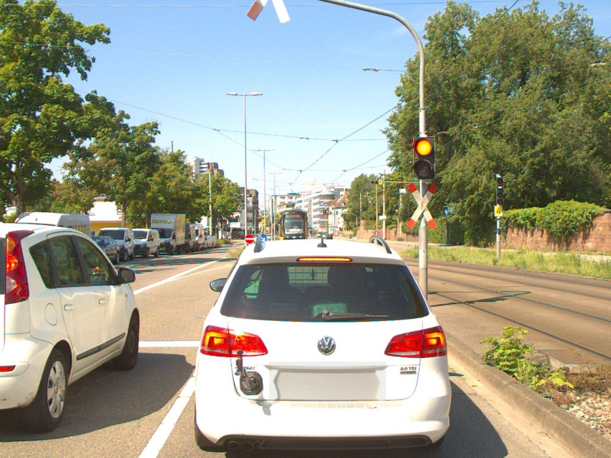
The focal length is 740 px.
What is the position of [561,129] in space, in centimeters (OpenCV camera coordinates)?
(1732, -643, 5013)

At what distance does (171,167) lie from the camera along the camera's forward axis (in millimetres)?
71877

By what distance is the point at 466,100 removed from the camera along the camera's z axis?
56.7 meters

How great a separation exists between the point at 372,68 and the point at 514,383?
15.1 m

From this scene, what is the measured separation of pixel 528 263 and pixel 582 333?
16922 millimetres

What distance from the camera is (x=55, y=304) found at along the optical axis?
5.73 metres

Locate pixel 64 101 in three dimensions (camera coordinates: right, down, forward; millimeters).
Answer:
(-10483, -5291, 32226)

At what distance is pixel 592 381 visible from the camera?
741cm

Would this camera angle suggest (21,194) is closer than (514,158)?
Yes

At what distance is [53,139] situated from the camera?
109 feet

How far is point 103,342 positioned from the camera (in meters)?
6.91

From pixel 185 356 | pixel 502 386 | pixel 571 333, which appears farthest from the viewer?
pixel 571 333

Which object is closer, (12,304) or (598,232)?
(12,304)

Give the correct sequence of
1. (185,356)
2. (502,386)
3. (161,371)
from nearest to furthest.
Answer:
1. (502,386)
2. (161,371)
3. (185,356)

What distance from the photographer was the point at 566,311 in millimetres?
12507

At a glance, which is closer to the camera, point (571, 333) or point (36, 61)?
point (571, 333)

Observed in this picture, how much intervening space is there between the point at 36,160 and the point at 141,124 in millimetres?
23455

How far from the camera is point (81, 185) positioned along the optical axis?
45713mm

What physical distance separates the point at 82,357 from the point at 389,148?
56318mm

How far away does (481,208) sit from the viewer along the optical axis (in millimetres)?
52245

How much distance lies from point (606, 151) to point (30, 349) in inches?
2272

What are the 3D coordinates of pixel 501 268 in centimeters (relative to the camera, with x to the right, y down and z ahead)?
(705, 136, 2667)

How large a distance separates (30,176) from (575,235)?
88.9ft
